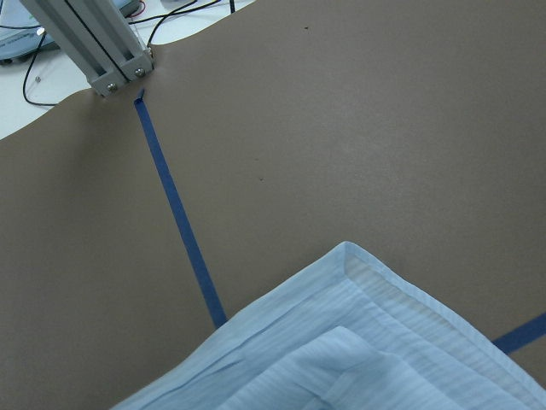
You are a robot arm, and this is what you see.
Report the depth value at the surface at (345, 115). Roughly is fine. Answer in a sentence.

The camera's distance to the surface at (345, 115) comes out to 33 cm.

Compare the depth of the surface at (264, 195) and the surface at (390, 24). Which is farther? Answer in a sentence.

For the surface at (264, 195) versus the surface at (390, 24), the deeper object is the surface at (390, 24).

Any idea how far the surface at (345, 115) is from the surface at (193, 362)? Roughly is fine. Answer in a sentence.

The segment joining the surface at (345, 115) and the surface at (193, 362) has a length of 23 cm.

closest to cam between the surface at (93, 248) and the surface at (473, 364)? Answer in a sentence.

The nearer to the camera, of the surface at (93, 248) and the surface at (473, 364), is the surface at (473, 364).

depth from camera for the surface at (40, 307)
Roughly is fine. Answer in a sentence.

The camera sees the surface at (40, 307) at a depth of 32 cm.

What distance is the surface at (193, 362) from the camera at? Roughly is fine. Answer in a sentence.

The camera's distance to the surface at (193, 362) comes out to 26 cm.

